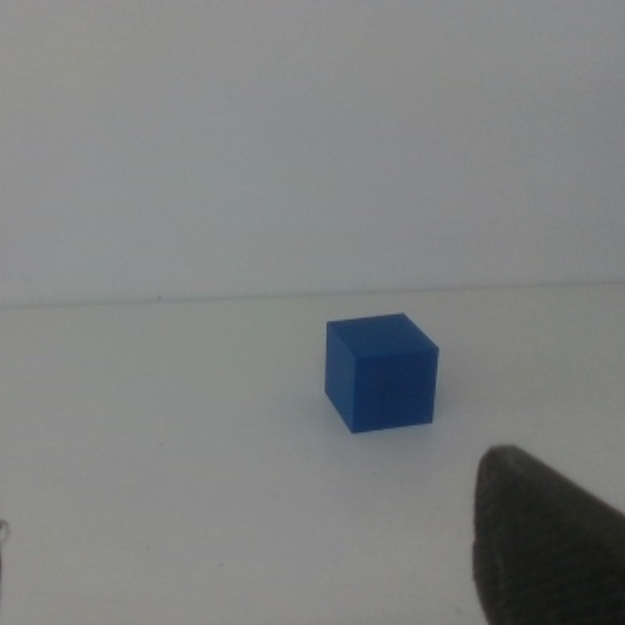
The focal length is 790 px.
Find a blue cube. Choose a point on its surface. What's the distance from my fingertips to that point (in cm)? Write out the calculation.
Where the fingertips would meet: pixel (242, 517), depth ≈ 11.9 cm
Blue cube: pixel (381, 353), depth ≈ 44.6 cm
Forward = object depth − fingertip depth = 44.6 − 11.9 = 32.7 cm
Right of the fingertips ≈ 8.9 cm
Down from the fingertips ≈ -0.8 cm
Distance = √(forward² + right² + down²) = √(32.7² + 8.9² + (-0.8)²) = 33.9 cm
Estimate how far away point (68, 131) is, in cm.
59.1
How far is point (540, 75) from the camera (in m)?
0.580
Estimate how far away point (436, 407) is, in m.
0.490
